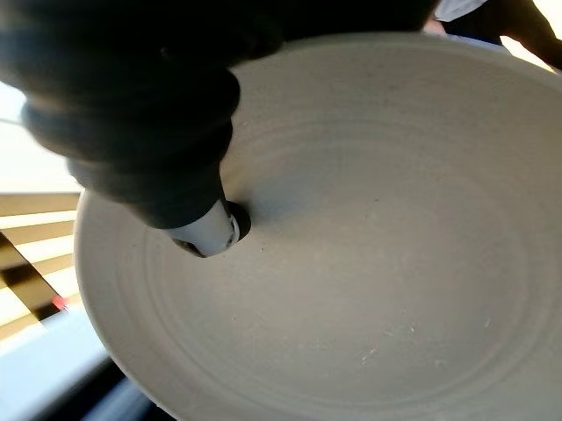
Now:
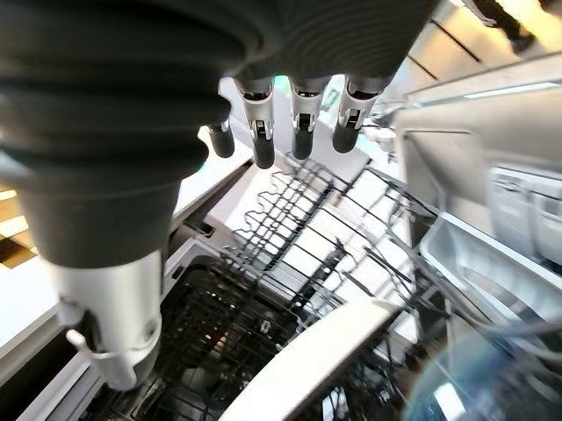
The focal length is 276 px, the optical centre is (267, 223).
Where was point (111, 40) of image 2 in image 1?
on the gripper
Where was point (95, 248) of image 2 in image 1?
on the gripper
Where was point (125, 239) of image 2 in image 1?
on the gripper
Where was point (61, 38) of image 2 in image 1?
on the gripper
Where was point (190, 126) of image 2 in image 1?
on the gripper
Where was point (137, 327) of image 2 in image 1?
on the gripper
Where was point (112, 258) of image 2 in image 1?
on the gripper
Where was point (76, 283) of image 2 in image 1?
moved
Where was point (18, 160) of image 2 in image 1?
moved
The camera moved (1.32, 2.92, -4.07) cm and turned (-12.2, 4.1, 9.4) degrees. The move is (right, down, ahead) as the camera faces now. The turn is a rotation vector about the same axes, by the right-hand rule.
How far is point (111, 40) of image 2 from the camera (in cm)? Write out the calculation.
Same point in image 1: it moves with the camera, so can't triangulate
Depth ≈ 4.2 cm
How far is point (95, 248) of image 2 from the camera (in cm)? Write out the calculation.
Same point in image 1: it moves with the camera, so can't triangulate
Depth ≈ 6.1 cm
